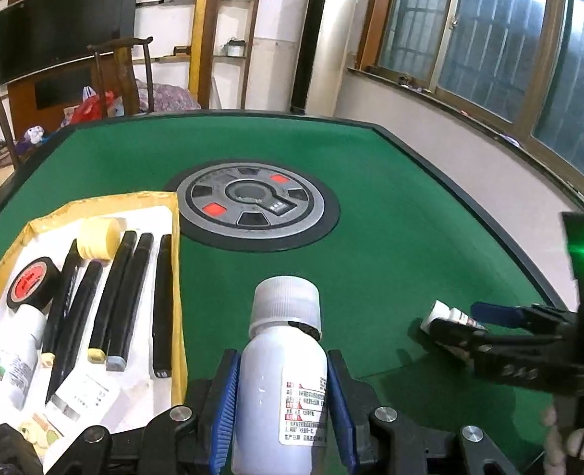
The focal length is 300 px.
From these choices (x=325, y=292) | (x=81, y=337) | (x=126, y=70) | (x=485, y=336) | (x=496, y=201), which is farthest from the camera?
(x=126, y=70)

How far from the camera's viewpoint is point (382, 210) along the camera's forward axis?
0.41m

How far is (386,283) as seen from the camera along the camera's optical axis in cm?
28.9

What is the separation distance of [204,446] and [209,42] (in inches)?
89.97

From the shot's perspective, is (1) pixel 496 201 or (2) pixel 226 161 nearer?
(2) pixel 226 161

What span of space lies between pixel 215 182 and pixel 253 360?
1.101 feet

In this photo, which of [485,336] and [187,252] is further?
[187,252]

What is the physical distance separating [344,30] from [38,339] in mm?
2157

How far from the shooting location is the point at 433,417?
6.99 inches

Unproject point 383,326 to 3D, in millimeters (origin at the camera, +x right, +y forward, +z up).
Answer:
(82, 244, -77)

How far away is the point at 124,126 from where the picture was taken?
57.6 centimetres

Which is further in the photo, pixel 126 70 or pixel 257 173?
pixel 126 70

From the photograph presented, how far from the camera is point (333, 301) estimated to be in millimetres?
259

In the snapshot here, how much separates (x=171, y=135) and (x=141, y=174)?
185 millimetres

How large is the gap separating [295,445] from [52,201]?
437 millimetres

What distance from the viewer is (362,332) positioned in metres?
0.23

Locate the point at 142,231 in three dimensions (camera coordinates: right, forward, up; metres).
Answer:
(-0.150, 0.272, 0.010)

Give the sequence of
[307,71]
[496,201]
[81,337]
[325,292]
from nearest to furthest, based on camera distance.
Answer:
[81,337] < [325,292] < [496,201] < [307,71]

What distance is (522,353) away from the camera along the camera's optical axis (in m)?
0.12

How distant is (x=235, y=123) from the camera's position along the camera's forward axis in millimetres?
634

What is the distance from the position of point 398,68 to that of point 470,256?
1836mm

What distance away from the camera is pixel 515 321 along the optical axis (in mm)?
199

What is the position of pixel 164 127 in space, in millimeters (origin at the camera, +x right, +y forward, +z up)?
(-274, 578, 251)
